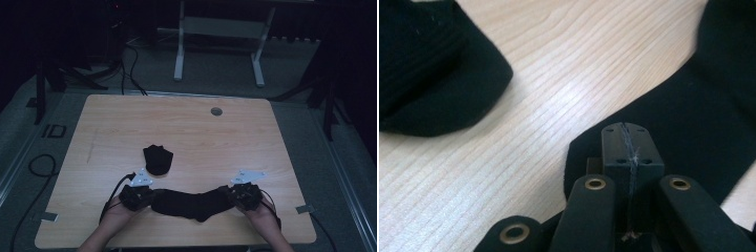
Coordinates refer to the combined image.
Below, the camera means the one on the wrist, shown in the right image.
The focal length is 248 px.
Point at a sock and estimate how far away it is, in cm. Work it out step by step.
Location: (712, 126)
Opposite edges: (651, 90), (741, 176)
Size in the image = sqrt((741 - 651)^2 + (176 - 90)^2) = 124 px
Actual size ≈ 8.0 cm
Distance = focal length * actual size / size in the image = 248 * 8.0 / 124 = 16.0 cm
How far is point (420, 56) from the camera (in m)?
0.127
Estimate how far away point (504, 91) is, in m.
0.153
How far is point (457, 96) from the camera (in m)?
0.129
